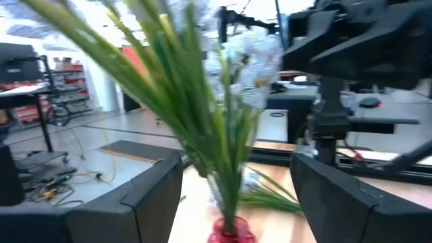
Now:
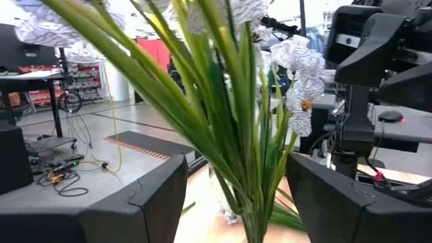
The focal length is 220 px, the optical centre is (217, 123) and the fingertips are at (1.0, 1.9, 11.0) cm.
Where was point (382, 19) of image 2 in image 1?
[318, 16]
